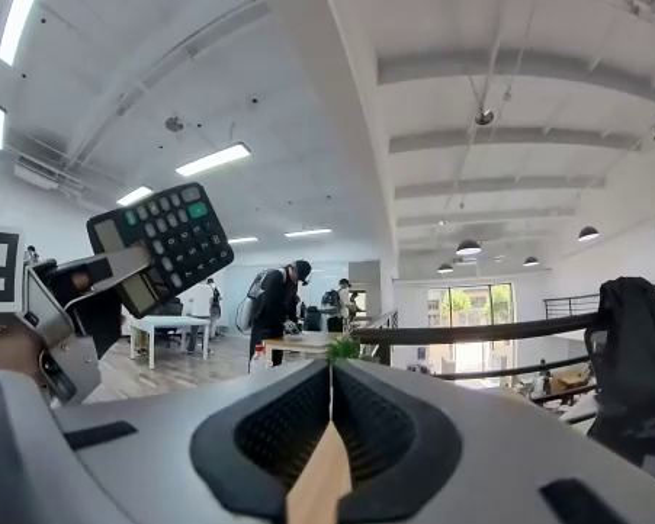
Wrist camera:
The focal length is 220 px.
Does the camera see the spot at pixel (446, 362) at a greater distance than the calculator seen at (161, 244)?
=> yes
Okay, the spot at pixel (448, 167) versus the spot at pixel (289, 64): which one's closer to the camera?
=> That would be the spot at pixel (289, 64).
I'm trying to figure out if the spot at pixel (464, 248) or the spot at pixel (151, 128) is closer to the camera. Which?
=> the spot at pixel (151, 128)
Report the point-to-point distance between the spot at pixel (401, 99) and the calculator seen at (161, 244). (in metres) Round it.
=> Best guess: 3.4 metres.
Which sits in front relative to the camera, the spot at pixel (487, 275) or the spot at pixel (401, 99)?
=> It's the spot at pixel (401, 99).
